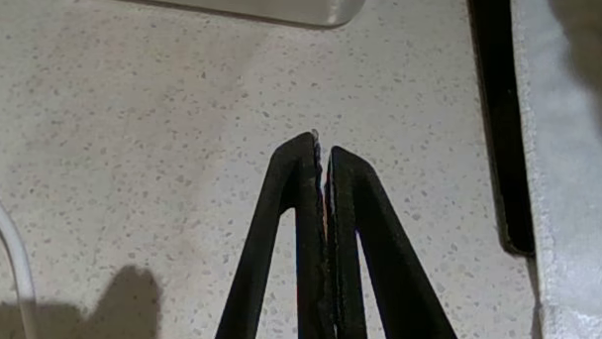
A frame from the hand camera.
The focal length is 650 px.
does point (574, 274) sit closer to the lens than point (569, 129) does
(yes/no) yes
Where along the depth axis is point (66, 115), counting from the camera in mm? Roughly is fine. 352 mm
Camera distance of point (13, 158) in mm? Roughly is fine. 332 mm
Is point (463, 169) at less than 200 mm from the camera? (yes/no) no
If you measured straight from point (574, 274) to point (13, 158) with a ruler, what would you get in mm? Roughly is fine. 296 mm
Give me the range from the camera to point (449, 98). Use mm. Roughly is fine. 398 mm
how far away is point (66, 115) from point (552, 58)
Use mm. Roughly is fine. 296 mm
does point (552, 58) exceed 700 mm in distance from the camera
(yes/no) no
